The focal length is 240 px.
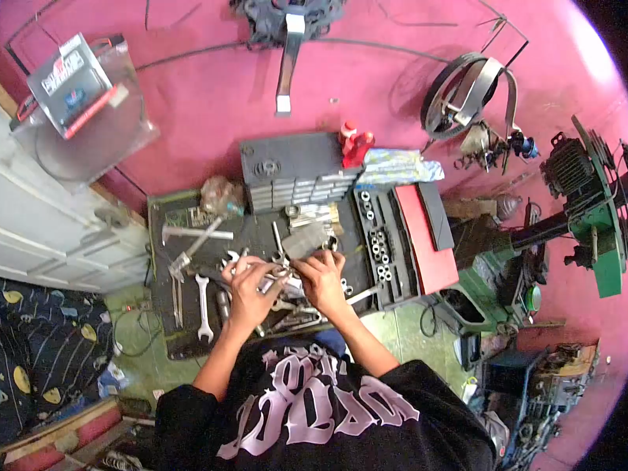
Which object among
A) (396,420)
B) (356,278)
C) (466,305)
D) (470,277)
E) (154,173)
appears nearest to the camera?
(396,420)

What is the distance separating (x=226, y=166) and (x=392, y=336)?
139.8cm

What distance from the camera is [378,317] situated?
1437 millimetres

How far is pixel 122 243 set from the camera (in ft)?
2.235

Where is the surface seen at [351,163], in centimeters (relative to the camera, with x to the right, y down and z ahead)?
(9.1, -16.9, 54.9)

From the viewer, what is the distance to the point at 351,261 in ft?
2.412

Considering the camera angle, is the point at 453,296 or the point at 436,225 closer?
the point at 436,225

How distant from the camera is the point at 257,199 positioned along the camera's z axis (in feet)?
2.020

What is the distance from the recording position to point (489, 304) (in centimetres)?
110.0

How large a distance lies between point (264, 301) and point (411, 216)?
596 millimetres

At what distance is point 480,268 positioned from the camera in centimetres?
106.9

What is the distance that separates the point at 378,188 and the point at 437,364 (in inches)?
56.26

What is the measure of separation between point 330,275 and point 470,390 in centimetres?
187.0

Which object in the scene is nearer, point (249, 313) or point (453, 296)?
point (249, 313)

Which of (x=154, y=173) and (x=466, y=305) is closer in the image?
(x=154, y=173)

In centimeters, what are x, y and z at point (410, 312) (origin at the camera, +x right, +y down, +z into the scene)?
(66.0, 51.0, 148.9)

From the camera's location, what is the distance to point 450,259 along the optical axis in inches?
30.04

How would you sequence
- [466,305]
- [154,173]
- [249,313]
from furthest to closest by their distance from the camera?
[466,305], [154,173], [249,313]

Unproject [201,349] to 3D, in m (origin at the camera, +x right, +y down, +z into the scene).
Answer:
(-0.311, 0.326, 0.577)

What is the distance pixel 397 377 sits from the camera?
1.273ft

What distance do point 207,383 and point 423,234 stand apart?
0.755 m

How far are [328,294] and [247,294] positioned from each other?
162mm

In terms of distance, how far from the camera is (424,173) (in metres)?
0.776
